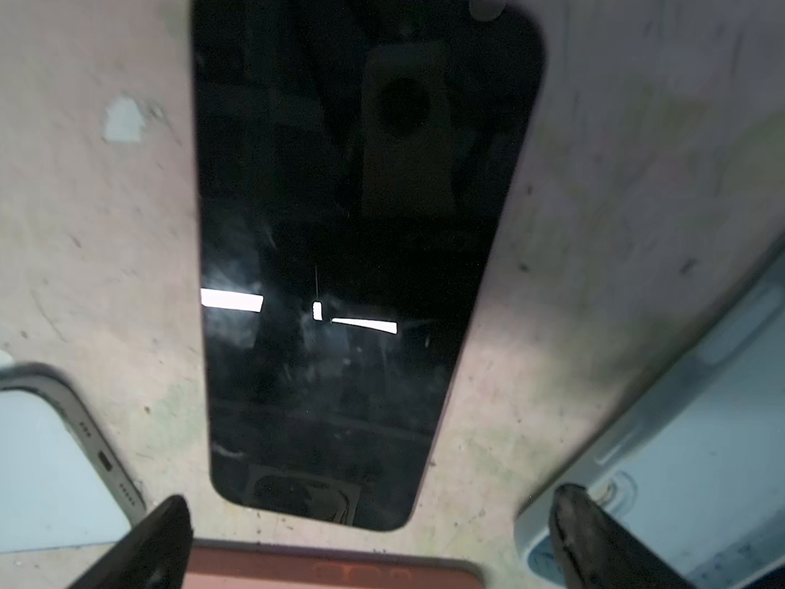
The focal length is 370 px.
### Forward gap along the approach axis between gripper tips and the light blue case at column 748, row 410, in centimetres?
2.2 centimetres more.

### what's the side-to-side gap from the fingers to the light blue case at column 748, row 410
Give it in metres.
Estimate: 0.114 metres right.

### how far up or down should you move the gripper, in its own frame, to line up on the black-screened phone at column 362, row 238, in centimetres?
It's 5.7 centimetres up in the gripper's frame.

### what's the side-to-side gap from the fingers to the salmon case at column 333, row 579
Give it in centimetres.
Estimate: 1.2 centimetres left.

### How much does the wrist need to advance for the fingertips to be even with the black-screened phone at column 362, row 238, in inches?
1.2 inches from the fingertips.

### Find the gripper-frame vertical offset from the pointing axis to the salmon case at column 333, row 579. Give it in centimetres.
The gripper should go 7.0 centimetres down.

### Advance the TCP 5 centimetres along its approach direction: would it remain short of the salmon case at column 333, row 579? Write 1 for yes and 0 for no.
0

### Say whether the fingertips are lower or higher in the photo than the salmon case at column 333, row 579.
The fingertips are higher in the photo.

